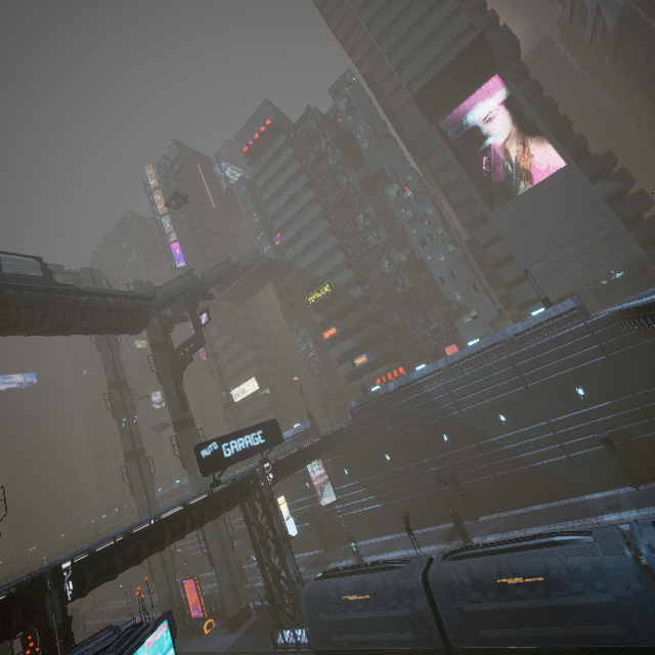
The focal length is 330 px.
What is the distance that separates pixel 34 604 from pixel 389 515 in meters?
28.9

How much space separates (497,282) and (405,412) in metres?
21.4

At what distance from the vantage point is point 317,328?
179ft

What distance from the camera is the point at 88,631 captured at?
155 ft

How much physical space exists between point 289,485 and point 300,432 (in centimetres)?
705

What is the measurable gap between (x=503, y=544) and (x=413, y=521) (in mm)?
21362

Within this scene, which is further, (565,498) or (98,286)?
(98,286)

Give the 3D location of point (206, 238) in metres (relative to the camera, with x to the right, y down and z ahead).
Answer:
(-25.44, -18.57, 68.69)

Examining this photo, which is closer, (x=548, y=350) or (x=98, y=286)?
(x=548, y=350)

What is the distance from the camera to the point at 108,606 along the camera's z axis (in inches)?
2218

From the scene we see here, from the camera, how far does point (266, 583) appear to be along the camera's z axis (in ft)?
83.4

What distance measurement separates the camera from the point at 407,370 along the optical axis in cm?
4619

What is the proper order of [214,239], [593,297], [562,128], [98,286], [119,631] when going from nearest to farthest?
[119,631], [593,297], [562,128], [98,286], [214,239]

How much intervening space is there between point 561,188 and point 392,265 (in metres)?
20.1

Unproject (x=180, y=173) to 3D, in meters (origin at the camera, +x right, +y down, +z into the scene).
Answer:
(-33.04, -34.66, 73.69)

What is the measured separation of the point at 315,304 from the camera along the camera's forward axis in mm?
51438

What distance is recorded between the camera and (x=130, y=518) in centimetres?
6209

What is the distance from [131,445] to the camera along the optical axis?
3909 cm

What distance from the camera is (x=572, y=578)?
1341 centimetres

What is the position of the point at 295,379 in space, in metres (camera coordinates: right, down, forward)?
(-6.59, 10.56, 66.94)

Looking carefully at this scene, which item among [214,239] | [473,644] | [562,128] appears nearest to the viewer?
[473,644]

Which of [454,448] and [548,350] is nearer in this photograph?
[548,350]

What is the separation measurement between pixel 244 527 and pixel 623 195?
6046cm
